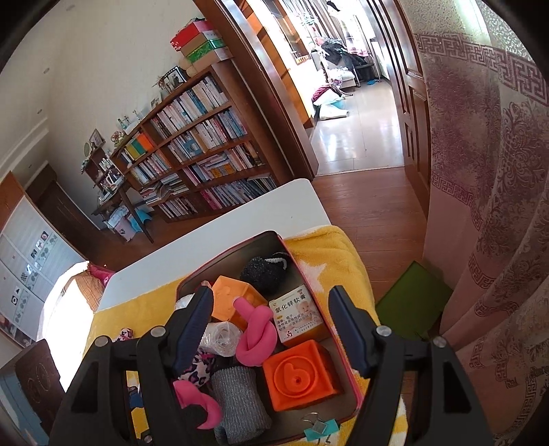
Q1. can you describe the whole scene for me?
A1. a tray full of mixed small items, including orange, pink, grey and black things, sits on a table with a yellow and white cloth, and black gripper fingers reach in over it. behind the table there's a tall wooden bookcase packed with books and an open doorway into a brighter room. a patterned curtain hangs on the right, and the whole view is tilted.

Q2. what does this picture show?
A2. a robot gripper's black fingers over a tray of assorted small objects on a table, in a room with a full bookcase and an open door.

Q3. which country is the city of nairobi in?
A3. kenya

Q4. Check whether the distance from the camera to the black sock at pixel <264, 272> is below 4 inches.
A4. No

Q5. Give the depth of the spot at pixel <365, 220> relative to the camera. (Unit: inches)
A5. 45 inches

